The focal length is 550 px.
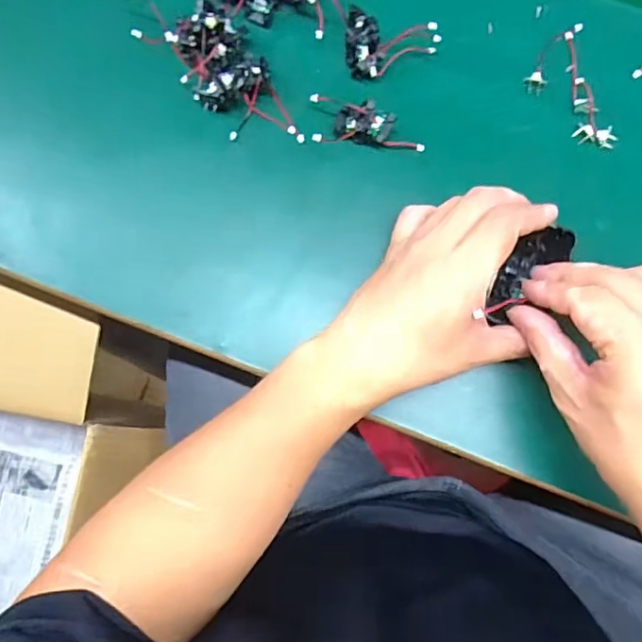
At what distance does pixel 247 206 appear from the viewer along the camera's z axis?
40.3cm

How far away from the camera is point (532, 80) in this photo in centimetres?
39.5

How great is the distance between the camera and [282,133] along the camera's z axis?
39.7cm

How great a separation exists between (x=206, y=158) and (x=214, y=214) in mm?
41

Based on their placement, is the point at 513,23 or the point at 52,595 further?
the point at 513,23

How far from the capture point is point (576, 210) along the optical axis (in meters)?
0.41

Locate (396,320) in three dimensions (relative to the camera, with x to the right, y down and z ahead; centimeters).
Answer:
(4.3, 0.0, 31.9)

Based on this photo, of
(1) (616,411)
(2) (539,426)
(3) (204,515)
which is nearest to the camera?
(1) (616,411)

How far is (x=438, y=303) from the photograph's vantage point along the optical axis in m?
0.31

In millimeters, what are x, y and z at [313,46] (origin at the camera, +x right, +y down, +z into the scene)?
(-5, -198, 401)

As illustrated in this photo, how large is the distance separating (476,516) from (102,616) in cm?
32.5

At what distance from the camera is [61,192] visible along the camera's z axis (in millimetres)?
398

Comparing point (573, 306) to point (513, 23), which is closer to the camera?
point (573, 306)

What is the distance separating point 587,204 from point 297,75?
230 mm

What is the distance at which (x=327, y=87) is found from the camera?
1.303 feet

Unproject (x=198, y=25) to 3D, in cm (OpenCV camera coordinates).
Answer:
(-8.4, -20.4, 38.2)

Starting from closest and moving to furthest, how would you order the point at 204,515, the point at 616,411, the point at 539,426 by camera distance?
the point at 616,411
the point at 204,515
the point at 539,426

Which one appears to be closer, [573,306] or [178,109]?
[573,306]

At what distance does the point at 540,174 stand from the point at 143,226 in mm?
290

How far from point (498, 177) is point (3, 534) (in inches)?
25.13

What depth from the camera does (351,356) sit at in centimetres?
32.5

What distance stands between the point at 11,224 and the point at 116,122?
0.343ft

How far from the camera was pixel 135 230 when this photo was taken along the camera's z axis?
40.2cm
